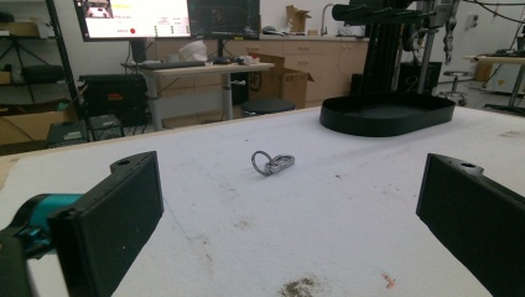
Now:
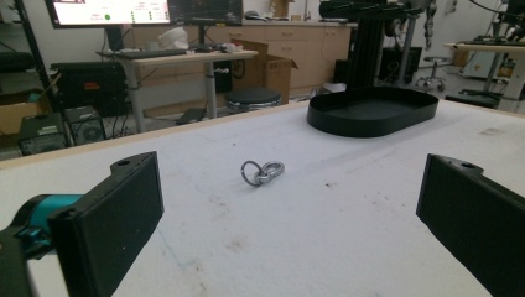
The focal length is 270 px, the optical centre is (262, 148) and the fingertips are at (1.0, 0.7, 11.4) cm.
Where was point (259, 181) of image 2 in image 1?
[269, 170]
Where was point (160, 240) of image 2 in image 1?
[170, 217]
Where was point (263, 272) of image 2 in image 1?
[268, 248]
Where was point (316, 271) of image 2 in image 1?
[322, 249]
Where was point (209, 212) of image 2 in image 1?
[219, 195]
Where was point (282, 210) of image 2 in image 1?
[291, 196]
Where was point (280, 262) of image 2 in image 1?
[286, 240]
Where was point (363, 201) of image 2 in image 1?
[373, 190]
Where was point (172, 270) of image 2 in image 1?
[180, 242]
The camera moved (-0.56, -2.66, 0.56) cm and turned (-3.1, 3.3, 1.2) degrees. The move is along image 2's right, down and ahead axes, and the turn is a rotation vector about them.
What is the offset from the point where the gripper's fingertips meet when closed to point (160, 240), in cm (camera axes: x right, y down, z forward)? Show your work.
Same point in image 1: (170, 217)
Lens distortion: small
Without the rotation = (170, 217) rotated by (3.1, -3.3, -1.2) degrees = (155, 205)
Parallax in y = 205 - 240 = -35 px
Pixels from centre = 205 - 148 = 57 px
Depth = (focal length * move down - pixels from centre * move ahead) / parallax = (270 * (-2.66) - 57 * 0.56) / (-35) = (-718.2 - 31.92) / (-35) = -750.12 / (-35) = 21.4 cm
Right of the camera: about -8.2 cm
Down from the camera: about 7.4 cm
Offset = (right, down, depth) - fingertips = (-8.2, 7.4, 21.4) - (1.0, 0.7, 11.4) = (-9.2, 6.7, 10.0) cm
Between the fingers? no
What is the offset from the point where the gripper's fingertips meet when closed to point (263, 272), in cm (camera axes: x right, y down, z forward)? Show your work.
Same point in image 1: (268, 248)
Lens distortion: small
Without the rotation = (268, 248) rotated by (3.1, -3.3, -1.2) degrees = (254, 232)
Parallax in y = 232 - 272 = -40 px
Pixels from centre = 232 - 148 = 84 px
Depth = (focal length * move down - pixels from centre * move ahead) / parallax = (270 * (-2.66) - 84 * 0.56) / (-40) = (-718.2 - 47.04) / (-40) = -765.24 / (-40) = 19.1 cm
Right of the camera = (x - centre x) * depth / focal length = (263 - 262) * 19.1 / 270 = 0.1 cm
Down from the camera = (y - centre y) * depth / focal length = (272 - 148) * 19.1 / 270 = 8.8 cm
Offset = (right, down, depth) - fingertips = (0.1, 8.8, 19.1) - (1.0, 0.7, 11.4) = (-0.9, 8.1, 7.7) cm
Between the fingers? no
